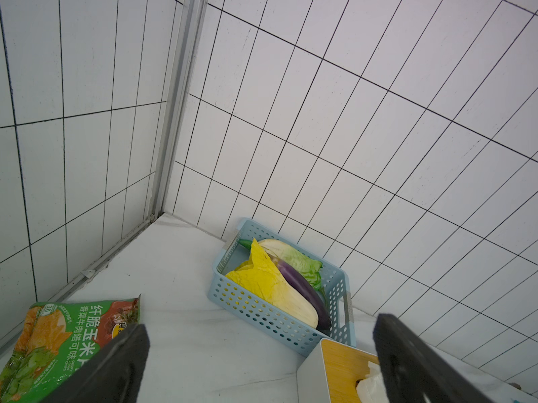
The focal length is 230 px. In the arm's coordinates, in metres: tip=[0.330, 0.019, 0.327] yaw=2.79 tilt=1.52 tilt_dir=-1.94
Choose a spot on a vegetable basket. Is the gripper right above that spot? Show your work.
Vegetable basket: at (287, 329)
Where the gripper would land: below the picture
Gap right in the picture: about 0.189 m
Gap up in the picture: about 0.198 m
Picture right, in the arm's axes = (cos(yaw), sin(yaw)) = (cos(2.79), sin(2.79)) = (-0.939, 0.344)
Picture up, in the arm's axes = (-sin(yaw), cos(yaw)) = (-0.344, -0.939)
Move = gap right * picture right + gap up * picture up = 0.189 * (-0.939, 0.344) + 0.198 * (-0.344, -0.939) = (-0.246, -0.121) m
New position = tip + move = (0.330, 0.019) + (-0.246, -0.121) = (0.084, -0.102) m
Length of the move = sqrt((-0.246)^2 + (-0.121)^2) = 0.274 m
Lined up (within 0.02 m)? 0.274 >= 0.02, so no
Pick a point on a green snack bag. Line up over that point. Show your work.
Green snack bag: at (67, 332)
Where the gripper would land: below the picture
Gap right in the picture: about -0.146 m
Gap up in the picture: about 0.125 m
Picture right, in the arm's axes = (cos(yaw), sin(yaw)) = (cos(2.79), sin(2.79)) = (-0.939, 0.344)
Picture up, in the arm's axes = (-sin(yaw), cos(yaw)) = (-0.344, -0.939)
Move = gap right * picture right + gap up * picture up = -0.146 * (-0.939, 0.344) + 0.125 * (-0.344, -0.939) = (0.094, -0.168) m
New position = tip + move = (0.330, 0.019) + (0.094, -0.168) = (0.424, -0.149) m
Length of the move = sqrt(0.094^2 + (-0.168)^2) = 0.193 m
Lined up before the move (within 0.02 m)? 0.193 >= 0.02, so no
